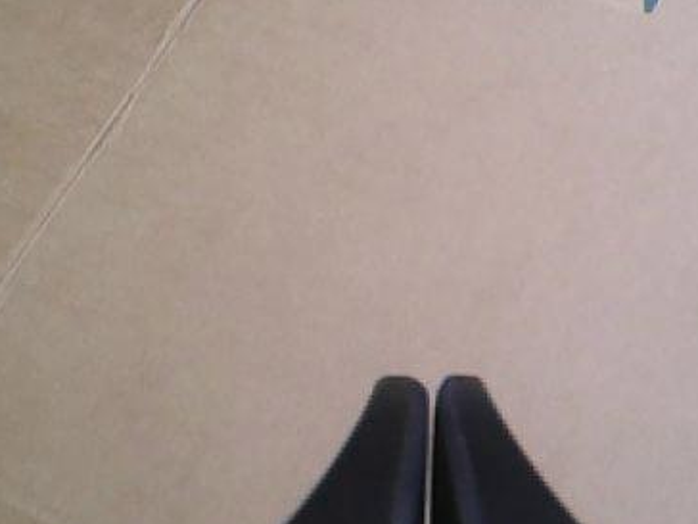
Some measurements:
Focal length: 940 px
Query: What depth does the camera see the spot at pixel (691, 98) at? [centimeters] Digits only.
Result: 36.5
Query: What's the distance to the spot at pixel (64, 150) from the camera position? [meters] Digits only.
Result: 0.378
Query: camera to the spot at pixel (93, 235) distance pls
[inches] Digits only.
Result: 14.3
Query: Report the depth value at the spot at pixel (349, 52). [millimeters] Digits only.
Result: 386
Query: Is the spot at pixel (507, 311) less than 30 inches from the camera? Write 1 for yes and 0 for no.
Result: 1
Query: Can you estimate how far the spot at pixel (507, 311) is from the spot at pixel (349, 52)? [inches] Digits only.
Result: 5.1
